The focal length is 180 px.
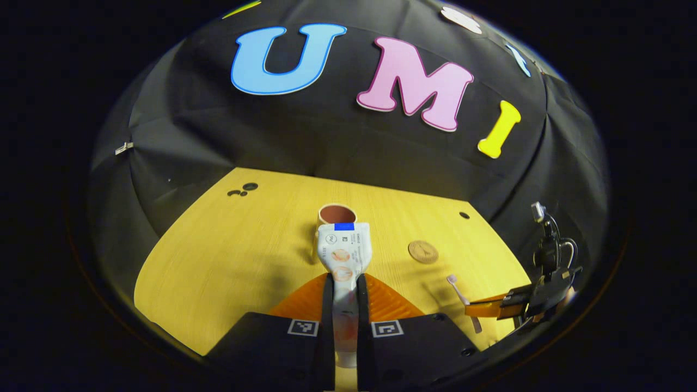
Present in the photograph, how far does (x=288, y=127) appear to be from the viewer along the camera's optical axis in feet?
1.54

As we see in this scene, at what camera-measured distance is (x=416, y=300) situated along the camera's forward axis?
280mm

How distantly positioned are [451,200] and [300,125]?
70.0cm

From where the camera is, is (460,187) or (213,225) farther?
(460,187)

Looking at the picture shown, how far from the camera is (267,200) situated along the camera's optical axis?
1.580 feet

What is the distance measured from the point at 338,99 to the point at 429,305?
61.1cm

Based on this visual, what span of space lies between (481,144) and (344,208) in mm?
577

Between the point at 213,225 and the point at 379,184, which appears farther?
the point at 379,184

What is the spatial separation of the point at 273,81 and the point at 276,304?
589 mm

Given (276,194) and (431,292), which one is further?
(276,194)

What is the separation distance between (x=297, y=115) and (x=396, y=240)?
488mm

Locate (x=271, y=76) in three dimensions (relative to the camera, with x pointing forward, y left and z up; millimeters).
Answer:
(325, 205, 382)

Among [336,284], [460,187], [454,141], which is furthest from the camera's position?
[460,187]

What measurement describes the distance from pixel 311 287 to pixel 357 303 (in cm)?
3.6

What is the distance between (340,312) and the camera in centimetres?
9.3

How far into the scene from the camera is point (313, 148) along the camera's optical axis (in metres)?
0.54

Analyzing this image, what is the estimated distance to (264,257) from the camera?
1.039 feet

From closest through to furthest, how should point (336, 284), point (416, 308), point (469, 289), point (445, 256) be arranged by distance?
point (416, 308) → point (336, 284) → point (469, 289) → point (445, 256)

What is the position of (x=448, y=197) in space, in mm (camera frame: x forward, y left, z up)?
(690, -453, 14)

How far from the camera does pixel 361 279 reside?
121 mm

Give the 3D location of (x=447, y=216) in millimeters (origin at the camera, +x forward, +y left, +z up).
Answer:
(569, -371, -71)

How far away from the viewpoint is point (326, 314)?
0.08 metres

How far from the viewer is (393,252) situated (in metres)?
0.40
